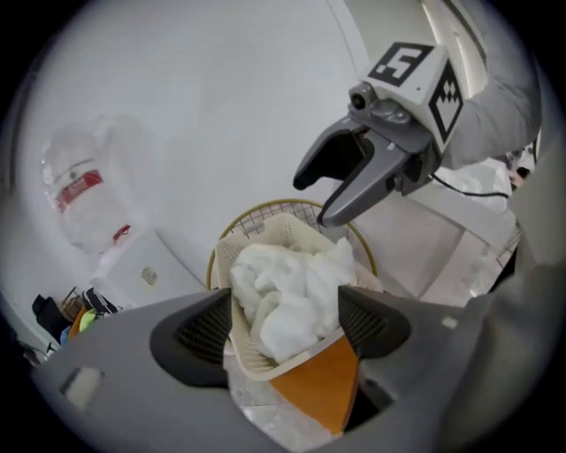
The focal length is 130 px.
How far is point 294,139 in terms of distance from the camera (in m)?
0.384

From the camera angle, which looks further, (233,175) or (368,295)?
(233,175)

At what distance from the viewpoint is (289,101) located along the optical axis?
12.59 inches

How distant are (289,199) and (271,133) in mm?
227

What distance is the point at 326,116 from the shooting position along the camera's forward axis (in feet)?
1.185

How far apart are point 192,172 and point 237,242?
0.273m

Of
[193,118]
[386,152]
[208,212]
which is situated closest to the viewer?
[386,152]

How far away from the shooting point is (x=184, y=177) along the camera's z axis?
36.1 cm

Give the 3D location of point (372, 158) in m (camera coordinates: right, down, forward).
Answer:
(0.077, -0.058, 0.097)

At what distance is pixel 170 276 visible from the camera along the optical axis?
1.314 ft

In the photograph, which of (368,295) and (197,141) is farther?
(197,141)

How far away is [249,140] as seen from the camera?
0.359m

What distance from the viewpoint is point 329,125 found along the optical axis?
378mm

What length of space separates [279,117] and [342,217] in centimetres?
40.1

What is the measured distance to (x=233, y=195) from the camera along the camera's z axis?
43.2cm

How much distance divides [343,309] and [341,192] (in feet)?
0.302

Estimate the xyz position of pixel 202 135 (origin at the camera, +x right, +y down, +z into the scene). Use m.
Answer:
(-0.245, -0.267, 0.318)
